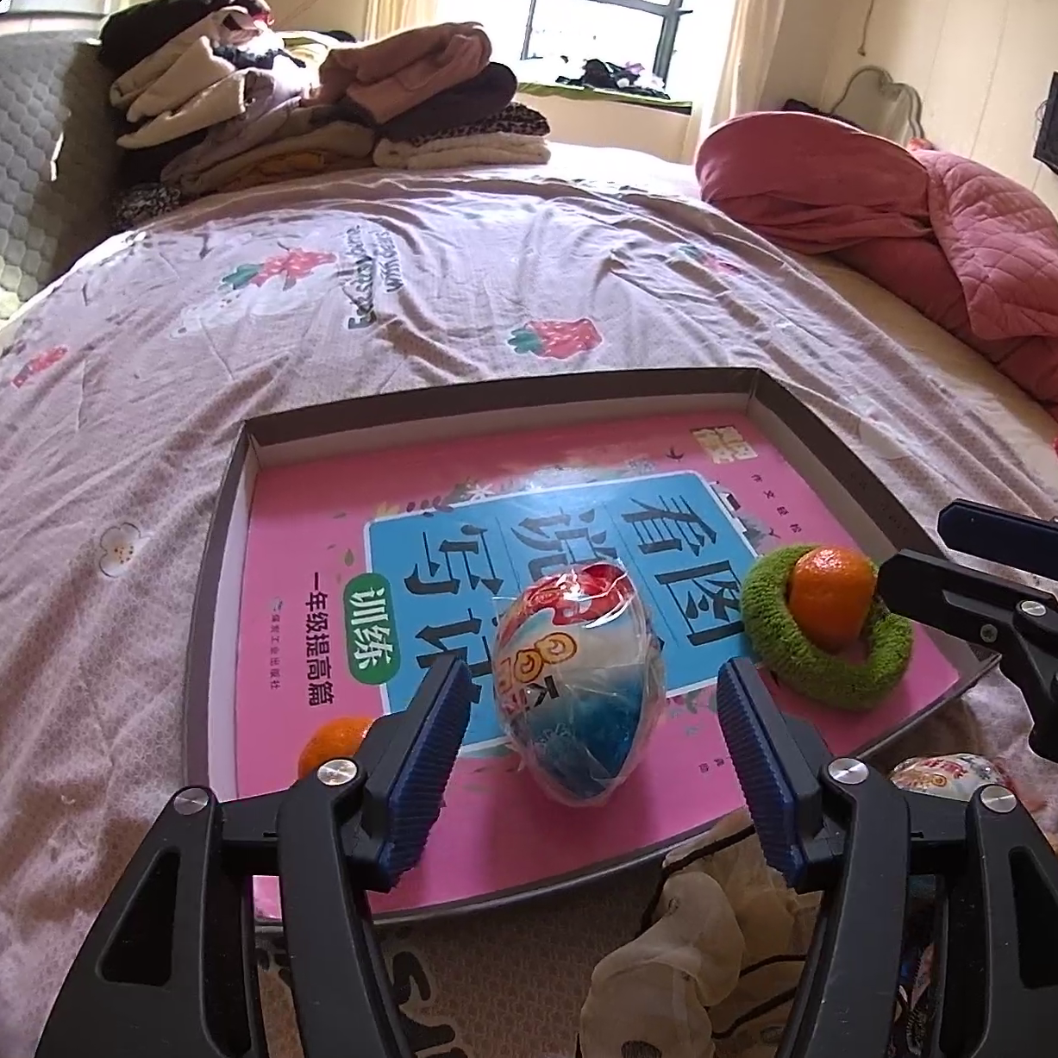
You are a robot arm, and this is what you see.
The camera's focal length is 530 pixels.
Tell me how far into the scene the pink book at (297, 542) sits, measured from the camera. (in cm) 21.0 cm
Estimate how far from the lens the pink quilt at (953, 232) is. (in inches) 22.7 in
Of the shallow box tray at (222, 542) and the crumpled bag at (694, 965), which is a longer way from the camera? the shallow box tray
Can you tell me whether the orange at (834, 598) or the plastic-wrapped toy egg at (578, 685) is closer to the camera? the plastic-wrapped toy egg
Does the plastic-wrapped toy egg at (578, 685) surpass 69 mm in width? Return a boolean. false
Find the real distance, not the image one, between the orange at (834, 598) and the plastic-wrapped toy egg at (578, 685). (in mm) 111 mm
